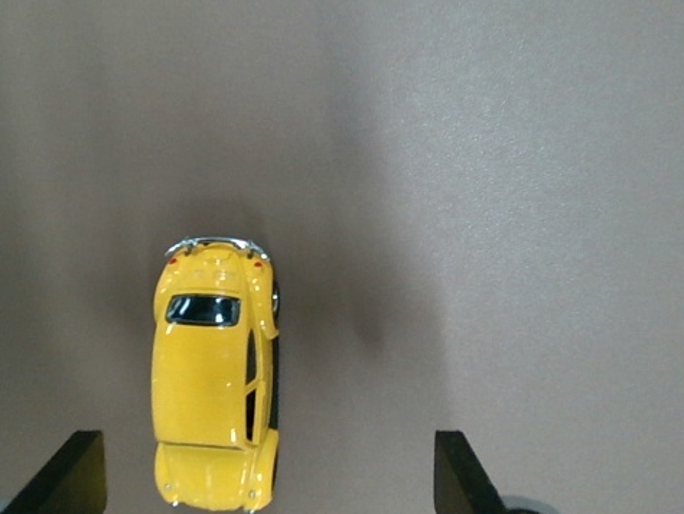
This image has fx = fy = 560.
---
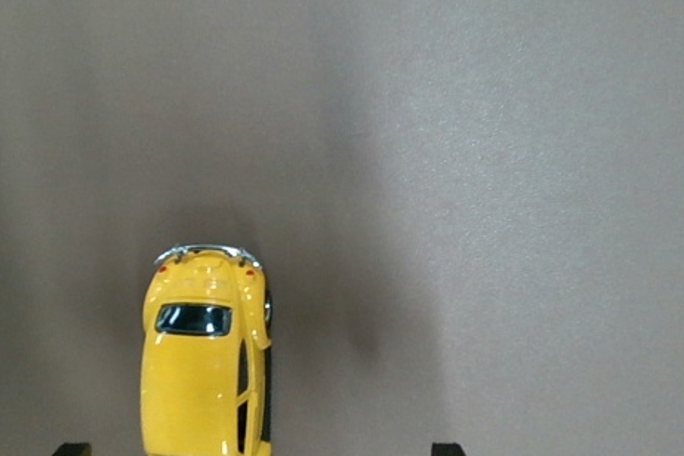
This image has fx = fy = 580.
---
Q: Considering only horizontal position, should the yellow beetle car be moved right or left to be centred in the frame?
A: Right
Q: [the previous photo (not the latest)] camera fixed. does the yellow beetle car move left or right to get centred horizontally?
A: Right
